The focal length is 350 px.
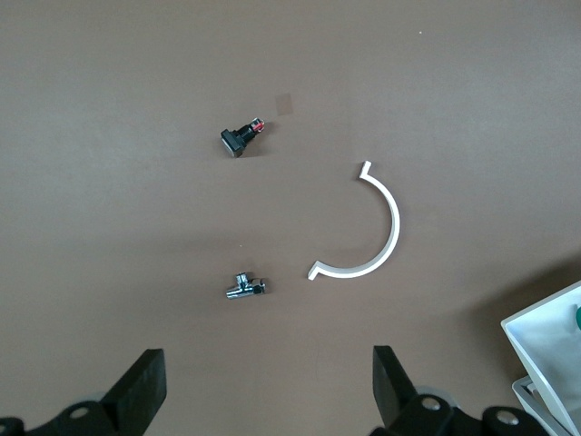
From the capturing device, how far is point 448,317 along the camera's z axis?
1.773 ft

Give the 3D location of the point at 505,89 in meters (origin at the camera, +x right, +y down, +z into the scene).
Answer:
(0.298, -0.186, 0.490)

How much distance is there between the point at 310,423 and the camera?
58.4 centimetres

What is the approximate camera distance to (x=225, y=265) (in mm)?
558

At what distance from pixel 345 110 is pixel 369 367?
0.40 metres

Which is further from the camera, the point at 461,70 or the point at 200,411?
the point at 200,411

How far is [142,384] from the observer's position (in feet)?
0.42

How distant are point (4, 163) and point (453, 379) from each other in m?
0.80

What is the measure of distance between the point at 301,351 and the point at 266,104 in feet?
1.28

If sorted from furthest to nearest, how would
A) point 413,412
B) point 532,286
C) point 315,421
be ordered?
point 315,421 > point 532,286 > point 413,412

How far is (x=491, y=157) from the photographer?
1.652 ft

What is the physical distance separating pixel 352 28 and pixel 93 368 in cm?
68.7

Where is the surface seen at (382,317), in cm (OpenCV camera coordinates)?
(14.0, 14.9, 54.9)

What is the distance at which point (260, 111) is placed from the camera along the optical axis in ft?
1.71

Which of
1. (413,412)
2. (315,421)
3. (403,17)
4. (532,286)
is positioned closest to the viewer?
(413,412)

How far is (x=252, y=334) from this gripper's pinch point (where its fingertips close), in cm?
42.7

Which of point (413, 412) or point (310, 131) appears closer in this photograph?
point (413, 412)

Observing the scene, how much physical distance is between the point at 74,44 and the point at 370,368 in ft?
2.23

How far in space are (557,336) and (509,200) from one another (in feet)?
0.63

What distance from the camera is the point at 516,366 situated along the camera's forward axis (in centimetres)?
54.2

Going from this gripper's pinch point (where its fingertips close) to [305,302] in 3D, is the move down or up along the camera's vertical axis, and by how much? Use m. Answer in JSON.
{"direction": "down", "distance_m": 0.065}

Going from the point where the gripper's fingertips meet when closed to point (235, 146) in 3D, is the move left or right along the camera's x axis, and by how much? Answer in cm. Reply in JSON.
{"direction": "left", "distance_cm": 7.0}

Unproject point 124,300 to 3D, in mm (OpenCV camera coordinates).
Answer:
(-280, 130, 580)

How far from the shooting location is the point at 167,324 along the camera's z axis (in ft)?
1.90

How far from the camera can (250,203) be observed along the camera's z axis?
541mm

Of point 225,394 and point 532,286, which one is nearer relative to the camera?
point 532,286

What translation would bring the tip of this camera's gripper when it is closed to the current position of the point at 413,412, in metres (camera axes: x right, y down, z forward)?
(0.045, -0.007, -0.064)
